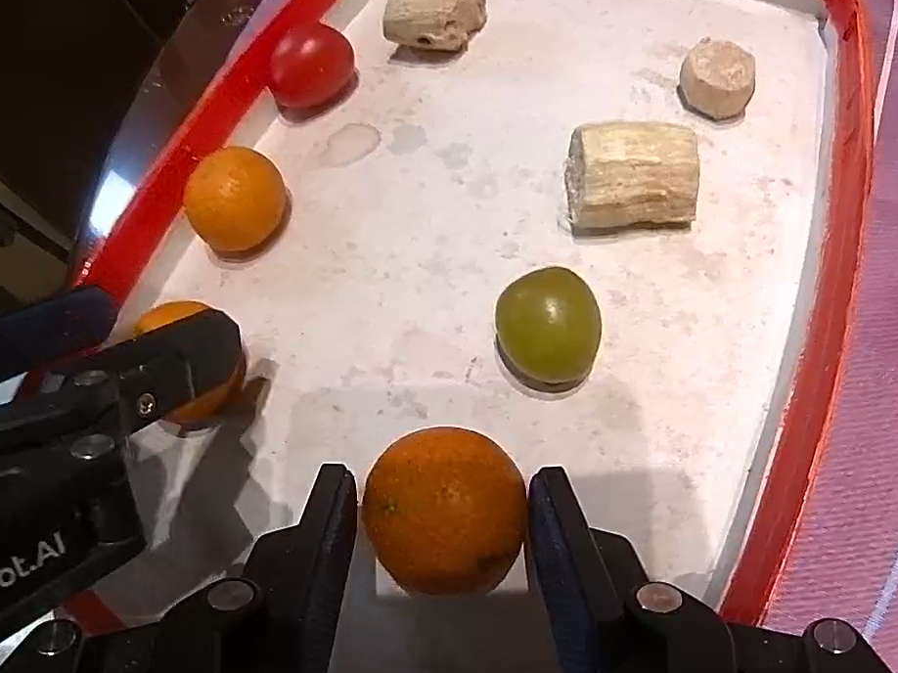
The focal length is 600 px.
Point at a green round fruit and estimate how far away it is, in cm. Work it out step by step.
Position in the image: (546, 315)
Opposite edges: (548, 267), (548, 383)
Size in pixels = 383 - 267 = 116 px
Real size: about 2.7 cm
Depth = focal length * real size / size in pixels = 600 * 2.7 / 116 = 14.0 cm
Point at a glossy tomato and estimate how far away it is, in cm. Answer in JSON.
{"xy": [312, 59], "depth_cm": 19.5}
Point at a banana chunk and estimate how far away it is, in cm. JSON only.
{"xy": [437, 10], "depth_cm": 18.8}
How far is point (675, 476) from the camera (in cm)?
13.3
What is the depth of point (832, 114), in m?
0.156
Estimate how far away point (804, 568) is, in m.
0.115
